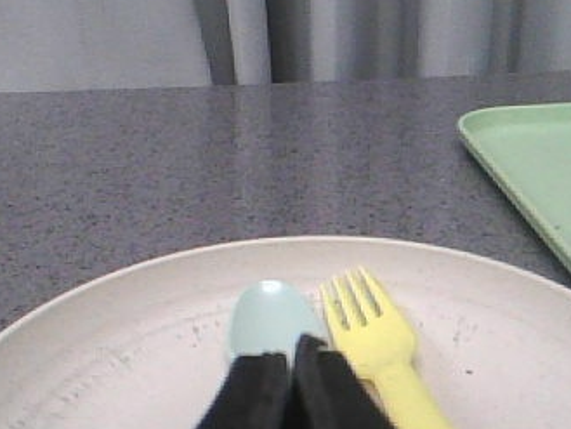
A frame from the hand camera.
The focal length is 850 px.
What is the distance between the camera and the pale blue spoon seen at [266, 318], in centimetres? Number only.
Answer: 29.3
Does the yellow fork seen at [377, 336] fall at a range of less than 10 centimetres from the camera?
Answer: no
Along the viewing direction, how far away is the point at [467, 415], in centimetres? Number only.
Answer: 25.7
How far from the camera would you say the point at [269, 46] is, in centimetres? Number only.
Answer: 64.3
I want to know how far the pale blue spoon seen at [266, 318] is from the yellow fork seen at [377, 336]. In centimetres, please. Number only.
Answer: 3.9
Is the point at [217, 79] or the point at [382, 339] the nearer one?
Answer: point at [382, 339]
